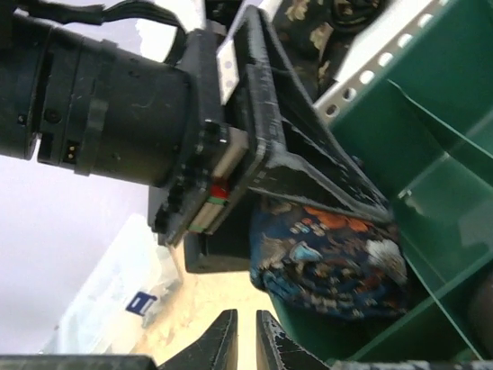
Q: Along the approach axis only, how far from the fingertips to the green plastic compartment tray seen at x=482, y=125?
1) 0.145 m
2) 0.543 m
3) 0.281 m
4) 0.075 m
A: 1)
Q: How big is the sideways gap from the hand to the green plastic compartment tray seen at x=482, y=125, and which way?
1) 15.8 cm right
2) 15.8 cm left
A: 1)
